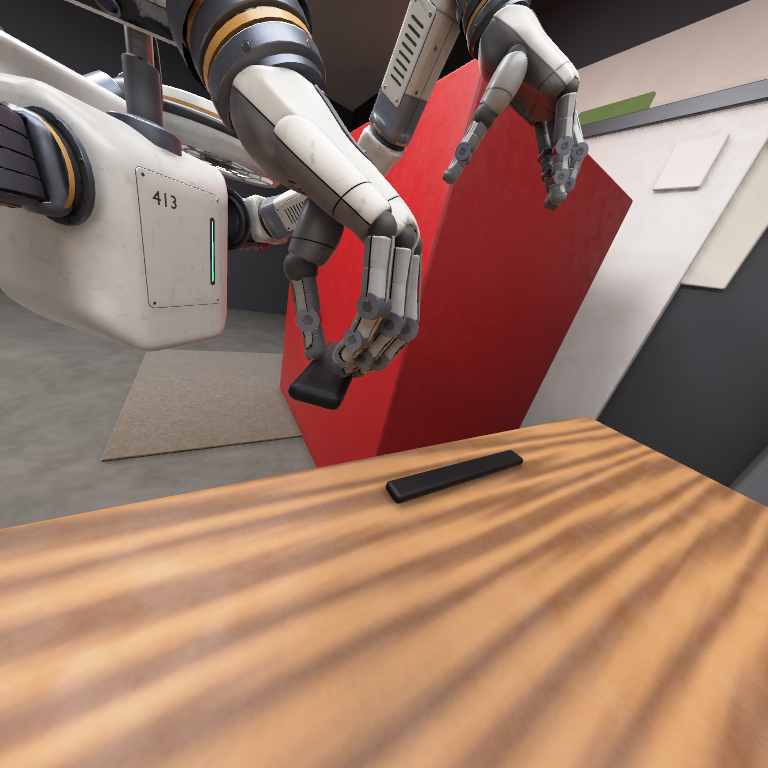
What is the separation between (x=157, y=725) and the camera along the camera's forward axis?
0.14 m

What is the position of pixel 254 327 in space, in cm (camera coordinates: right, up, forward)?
(-185.9, 81.1, 392.2)

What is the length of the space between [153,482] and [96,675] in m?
1.55

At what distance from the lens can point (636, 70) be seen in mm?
1444

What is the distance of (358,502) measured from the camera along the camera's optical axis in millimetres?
307

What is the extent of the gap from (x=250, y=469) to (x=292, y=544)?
1.50 metres

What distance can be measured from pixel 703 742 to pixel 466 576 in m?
0.17

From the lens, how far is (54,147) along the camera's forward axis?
0.28 meters

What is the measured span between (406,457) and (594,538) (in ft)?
0.83

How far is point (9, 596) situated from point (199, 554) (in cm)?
10.1

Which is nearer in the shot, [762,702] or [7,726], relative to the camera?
[7,726]

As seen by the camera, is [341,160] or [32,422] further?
[32,422]

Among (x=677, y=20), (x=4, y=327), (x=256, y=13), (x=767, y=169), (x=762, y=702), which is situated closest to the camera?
(x=256, y=13)

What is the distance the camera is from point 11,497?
3.675 feet

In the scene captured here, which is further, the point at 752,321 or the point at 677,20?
the point at 677,20

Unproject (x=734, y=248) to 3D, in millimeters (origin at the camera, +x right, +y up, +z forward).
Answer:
(1526, 590, 1190)

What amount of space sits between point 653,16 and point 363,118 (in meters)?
3.54

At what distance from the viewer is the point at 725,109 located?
1.19 m

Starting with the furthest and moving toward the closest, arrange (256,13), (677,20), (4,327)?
(4,327) > (677,20) > (256,13)

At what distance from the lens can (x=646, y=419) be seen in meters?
1.45

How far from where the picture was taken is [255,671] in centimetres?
17.0

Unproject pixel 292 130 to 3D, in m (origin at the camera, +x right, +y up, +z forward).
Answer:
(-0.040, 0.111, 0.119)

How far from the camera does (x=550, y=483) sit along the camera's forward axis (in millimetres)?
427
